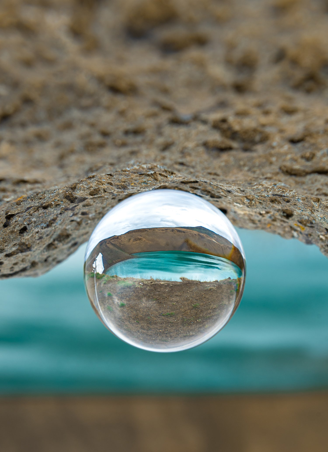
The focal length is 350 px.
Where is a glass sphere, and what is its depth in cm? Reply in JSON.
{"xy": [164, 271], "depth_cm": 16.3}
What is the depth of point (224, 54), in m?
0.097
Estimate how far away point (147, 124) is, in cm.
11.8
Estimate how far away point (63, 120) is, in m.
0.107
